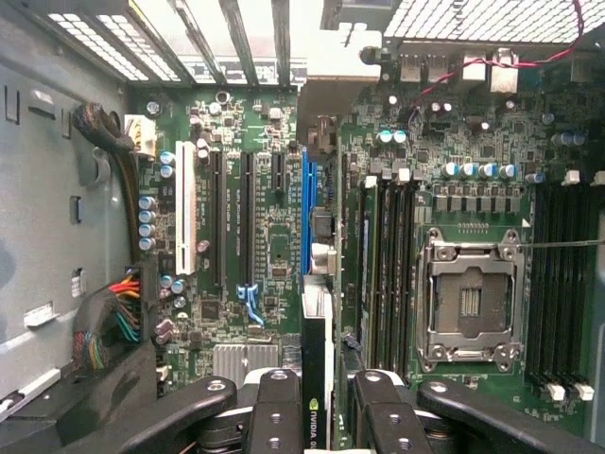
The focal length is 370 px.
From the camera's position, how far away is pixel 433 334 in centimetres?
25.8

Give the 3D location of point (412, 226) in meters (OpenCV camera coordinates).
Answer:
(0.075, -0.003, 0.253)

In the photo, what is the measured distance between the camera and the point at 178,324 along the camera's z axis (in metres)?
0.258

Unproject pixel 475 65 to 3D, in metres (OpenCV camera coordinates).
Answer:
(0.105, -0.101, 0.224)

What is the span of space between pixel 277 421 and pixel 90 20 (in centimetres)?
17.3

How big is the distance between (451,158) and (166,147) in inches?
7.63

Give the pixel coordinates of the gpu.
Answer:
(319, 284)

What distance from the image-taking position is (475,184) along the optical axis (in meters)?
0.257

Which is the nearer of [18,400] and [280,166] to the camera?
[18,400]

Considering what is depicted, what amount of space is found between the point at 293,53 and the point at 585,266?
0.246 metres

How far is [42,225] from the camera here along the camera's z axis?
168 mm

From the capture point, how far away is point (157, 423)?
84 mm

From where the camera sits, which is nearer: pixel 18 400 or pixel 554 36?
pixel 18 400

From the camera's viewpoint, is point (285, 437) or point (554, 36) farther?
point (554, 36)

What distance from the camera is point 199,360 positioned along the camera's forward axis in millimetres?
260

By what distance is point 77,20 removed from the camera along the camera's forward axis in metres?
0.157

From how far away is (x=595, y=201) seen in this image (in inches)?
10.04

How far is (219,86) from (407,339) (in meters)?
0.215
